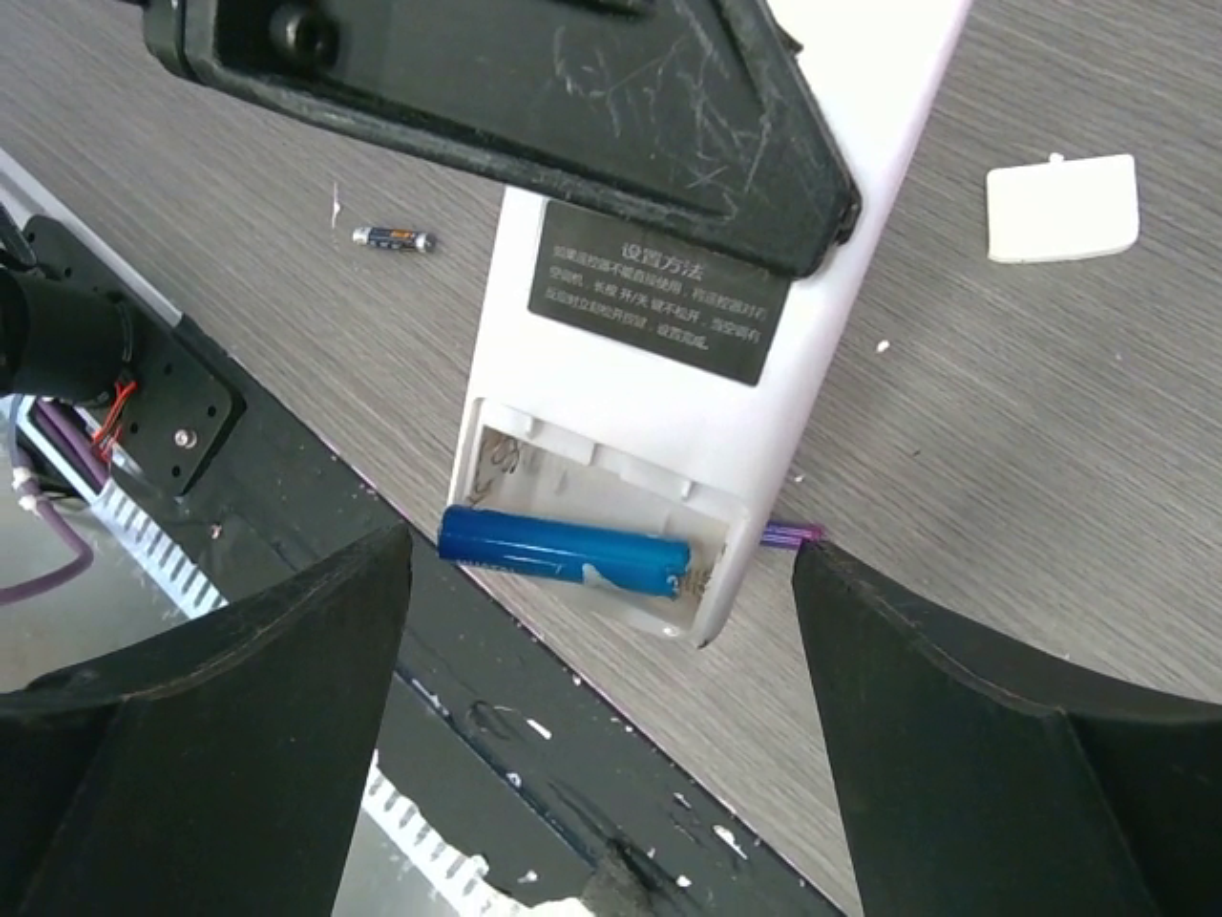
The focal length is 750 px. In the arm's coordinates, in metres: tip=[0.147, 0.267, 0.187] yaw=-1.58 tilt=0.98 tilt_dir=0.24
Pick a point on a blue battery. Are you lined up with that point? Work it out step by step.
Blue battery: pixel (527, 545)
Spot straight below the gripper: (600, 548)
Gap right in the image ≈ -0.002 m
Gap up in the image ≈ 0.002 m
Image right, in the arm's axes = (cos(yaw), sin(yaw)) = (cos(-1.58), sin(-1.58)) = (-0.009, -1.000)
Image up, in the arm's axes = (-sin(yaw), cos(yaw)) = (1.000, -0.009)
Move = gap right · image right + gap up · image up = -0.002 · (-0.009, -1.000) + 0.002 · (1.000, -0.009) = (0.002, 0.002) m
Goal = tip + move = (0.147, 0.267) + (0.002, 0.002) = (0.149, 0.269) m
Distance to move = √(0.002² + 0.002²) = 0.003 m
Lined up (within 0.02 m)? 0.003 < 0.02, so yes
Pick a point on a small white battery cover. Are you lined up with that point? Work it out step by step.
Small white battery cover: pixel (1054, 211)
Spot straight below the gripper: (600, 548)
Gap right in the image ≈ 0.115 m
Gap up in the image ≈ 0.119 m
Image right, in the arm's axes = (cos(yaw), sin(yaw)) = (cos(-1.58), sin(-1.58)) = (-0.009, -1.000)
Image up, in the arm's axes = (-sin(yaw), cos(yaw)) = (1.000, -0.009)
Move = gap right · image right + gap up · image up = 0.115 · (-0.009, -1.000) + 0.119 · (1.000, -0.009) = (0.118, -0.116) m
Goal = tip + move = (0.147, 0.267) + (0.118, -0.116) = (0.265, 0.151) m
Distance to move = √(0.118² + (-0.116)²) = 0.165 m
Lined up (within 0.02 m)? 0.165 ≥ 0.02, so no
